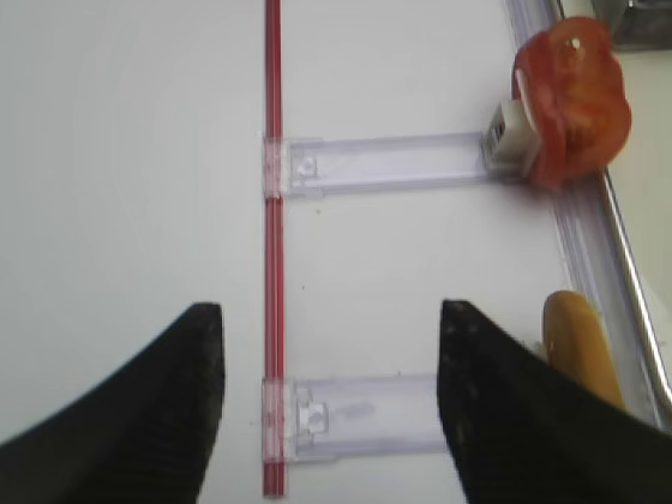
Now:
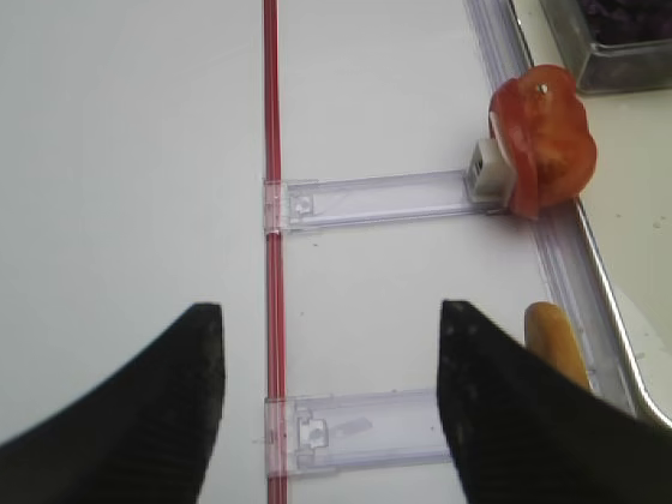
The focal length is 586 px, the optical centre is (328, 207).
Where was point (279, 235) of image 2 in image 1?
[279, 200]
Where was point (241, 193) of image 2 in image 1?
[237, 153]
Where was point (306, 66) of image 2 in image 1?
[309, 8]
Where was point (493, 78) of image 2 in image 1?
[517, 28]
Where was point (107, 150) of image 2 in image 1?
[88, 99]
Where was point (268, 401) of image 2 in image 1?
[265, 381]
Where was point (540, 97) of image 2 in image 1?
[571, 54]
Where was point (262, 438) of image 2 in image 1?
[259, 420]
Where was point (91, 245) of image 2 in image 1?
[73, 206]
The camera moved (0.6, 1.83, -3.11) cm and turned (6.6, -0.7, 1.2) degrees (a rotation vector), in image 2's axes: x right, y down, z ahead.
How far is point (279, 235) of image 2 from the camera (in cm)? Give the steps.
In image 1: (279, 200)
Lens distortion: small
Corrected for the turn = (279, 200) rotated by (-6.6, 0.7, -1.2) degrees = (287, 269)
Shift in y = 269 - 235 = 34 px
Pixels from centre = 269 - 207 = 62 px
Depth = (focal length * move down - pixels from centre * move ahead) / shift = (586 * 1.83 - 62 * (-3.11)) / 34 = (1072.38 - (-192.82)) / 34 = 1265.2 / 34 = 37.2 cm
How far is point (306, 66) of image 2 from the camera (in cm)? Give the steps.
In image 1: (309, 8)
Lens distortion: small
Corrected for the turn = (309, 8) rotated by (-6.6, 0.7, -1.2) degrees = (313, 81)
Shift in y = 81 - 66 = 15 px
Pixels from centre = 81 - 207 = -126 px
Depth = (focal length * move down - pixels from centre * move ahead) / shift = (586 * 1.83 - (-126) * (-3.11)) / 15 = (1072.38 - 391.86) / 15 = 680.52 / 15 = 45.4 cm
